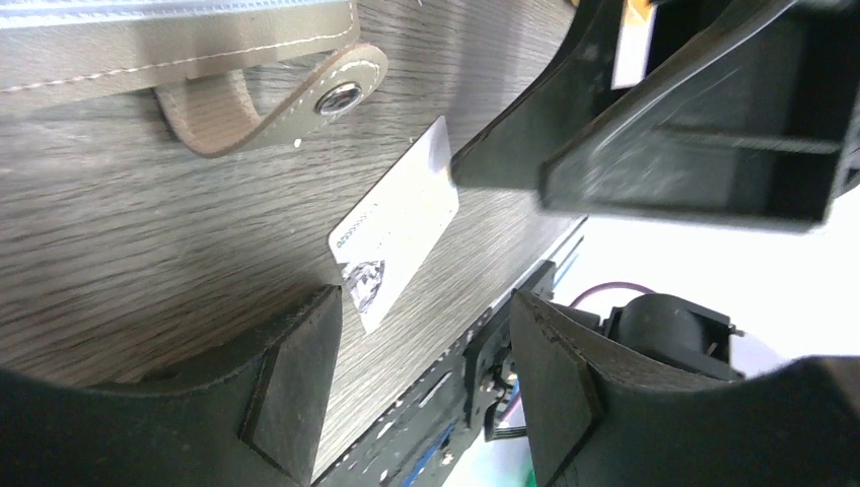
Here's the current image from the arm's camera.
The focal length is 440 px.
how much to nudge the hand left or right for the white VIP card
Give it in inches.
left: 0.6 in
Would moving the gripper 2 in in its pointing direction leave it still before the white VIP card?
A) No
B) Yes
A
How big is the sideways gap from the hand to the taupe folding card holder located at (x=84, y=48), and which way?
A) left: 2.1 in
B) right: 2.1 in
A
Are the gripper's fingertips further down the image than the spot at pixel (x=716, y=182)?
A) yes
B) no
A
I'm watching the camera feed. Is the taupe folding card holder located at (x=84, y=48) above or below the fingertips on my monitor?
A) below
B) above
B
